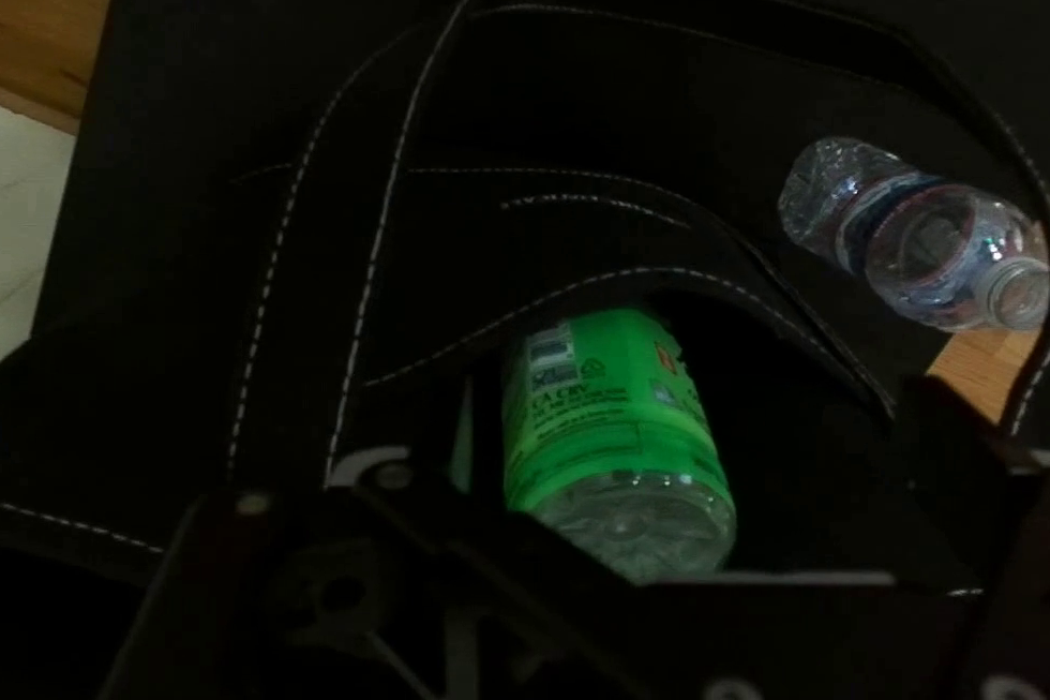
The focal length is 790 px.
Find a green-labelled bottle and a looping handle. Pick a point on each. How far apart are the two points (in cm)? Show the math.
Green-labelled bottle: at (615, 410), depth ≈ 22.7 cm
Looping handle: at (1039, 195), depth ≈ 23.9 cm
Gap across the image ≈ 14.5 cm
Depth gap = 23.9 - 22.7 = 1.2 cm
Distance = sqrt(gap across the image^2 + depth gap^2) = sqrt(14.5^2 + 1.2^2) = 14.5 cm
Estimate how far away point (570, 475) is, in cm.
21.4
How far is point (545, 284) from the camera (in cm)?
26.8
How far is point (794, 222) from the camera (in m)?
0.45
